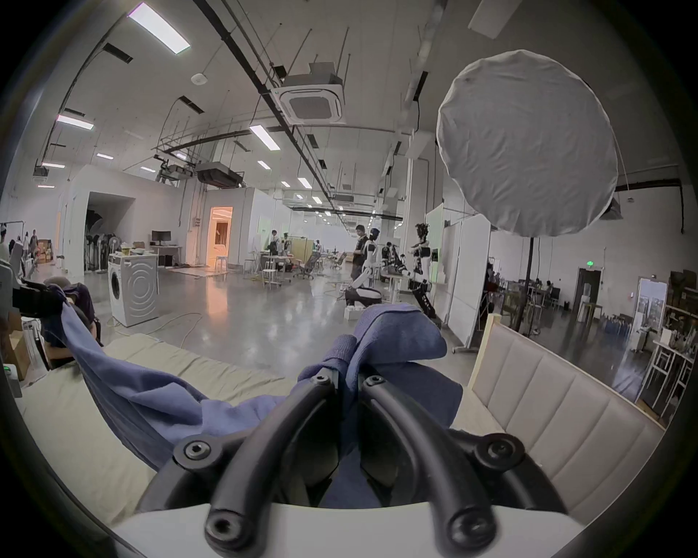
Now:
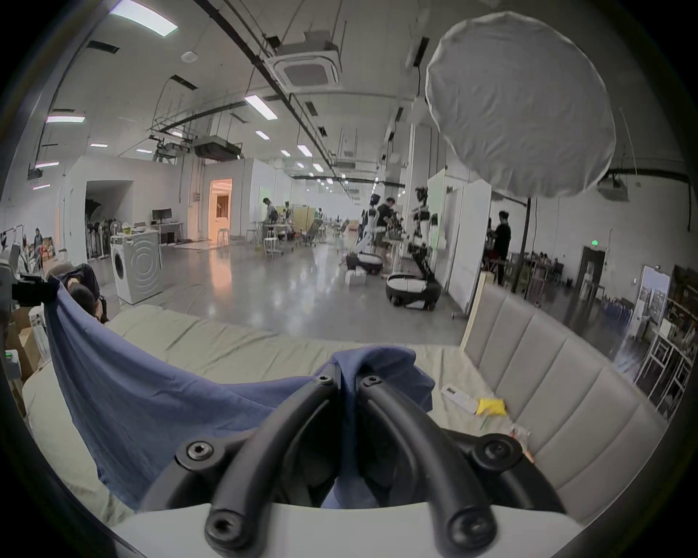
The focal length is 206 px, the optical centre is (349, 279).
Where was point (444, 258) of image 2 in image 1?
[443, 292]
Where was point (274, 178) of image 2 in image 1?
[274, 208]
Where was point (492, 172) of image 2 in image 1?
[499, 214]
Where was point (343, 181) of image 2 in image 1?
[340, 214]
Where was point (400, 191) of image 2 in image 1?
[396, 223]
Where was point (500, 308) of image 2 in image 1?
[509, 350]
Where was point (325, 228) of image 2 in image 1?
[323, 260]
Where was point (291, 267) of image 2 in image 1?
[288, 299]
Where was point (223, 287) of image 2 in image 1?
[219, 317]
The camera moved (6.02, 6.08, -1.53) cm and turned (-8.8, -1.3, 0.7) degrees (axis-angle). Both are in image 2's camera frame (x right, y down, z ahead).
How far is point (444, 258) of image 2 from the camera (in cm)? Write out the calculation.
In image 1: (443, 292)
Lens distortion: too large to triangulate
Estimated depth ≈ 343.9 cm
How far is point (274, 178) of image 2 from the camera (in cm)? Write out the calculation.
In image 1: (274, 208)
Lens distortion: too large to triangulate
Estimated depth ≈ 679.6 cm
